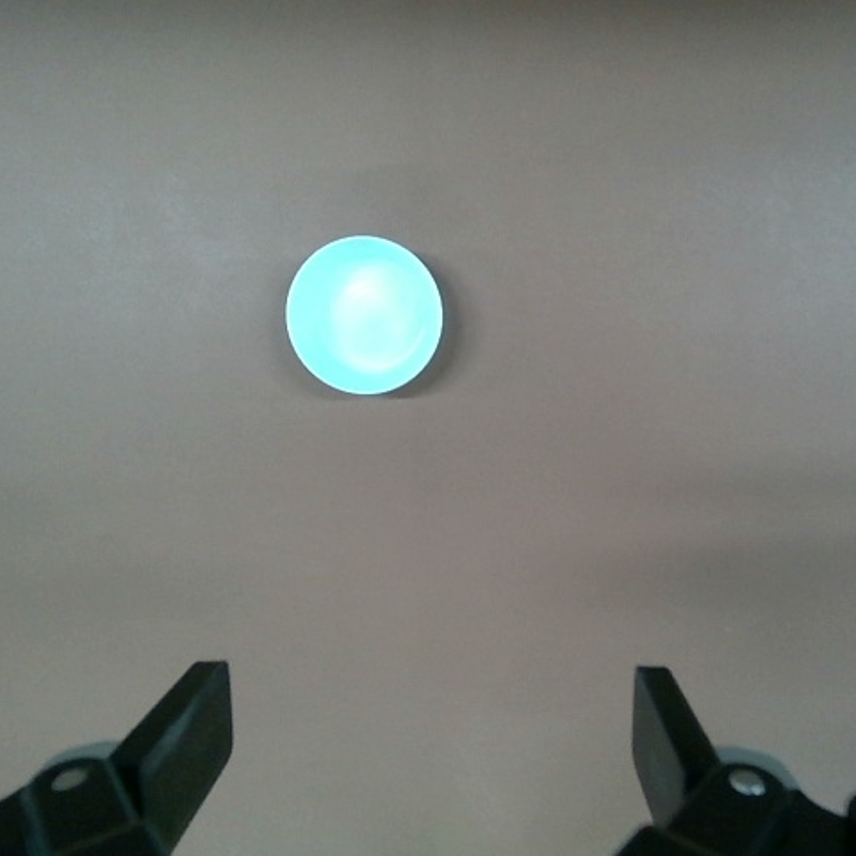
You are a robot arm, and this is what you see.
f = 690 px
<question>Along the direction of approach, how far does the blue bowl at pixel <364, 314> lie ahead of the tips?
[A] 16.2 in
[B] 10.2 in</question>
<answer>[A]</answer>
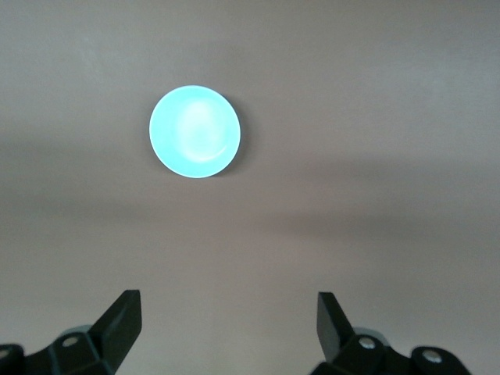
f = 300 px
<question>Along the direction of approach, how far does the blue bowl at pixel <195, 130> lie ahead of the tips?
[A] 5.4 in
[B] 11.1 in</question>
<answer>[B]</answer>
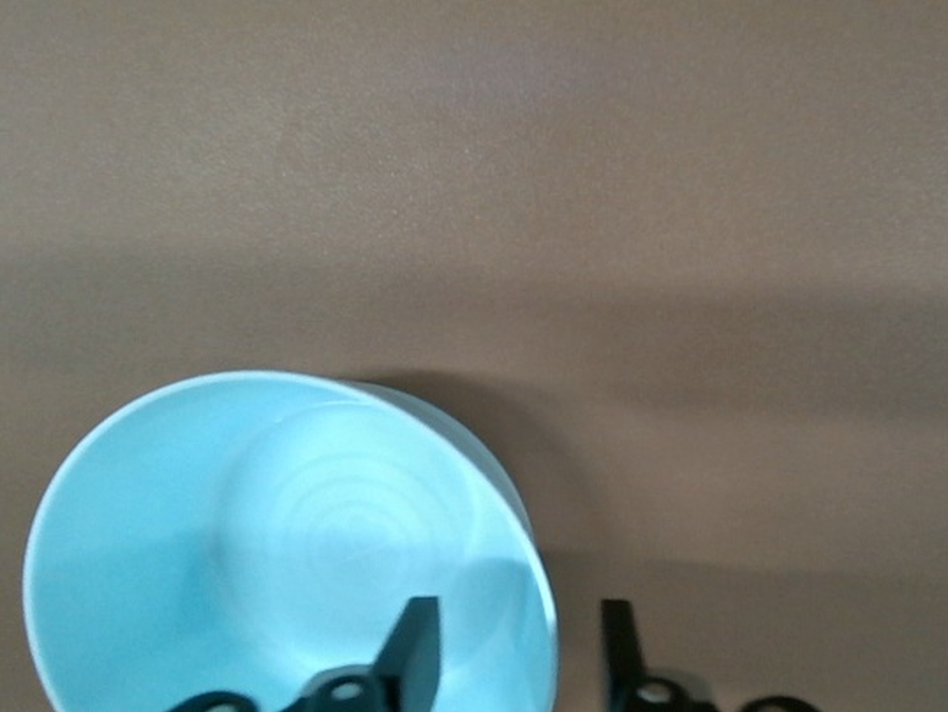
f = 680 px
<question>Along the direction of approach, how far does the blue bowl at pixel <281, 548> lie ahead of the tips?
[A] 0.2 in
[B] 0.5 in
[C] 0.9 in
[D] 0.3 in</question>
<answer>[C]</answer>
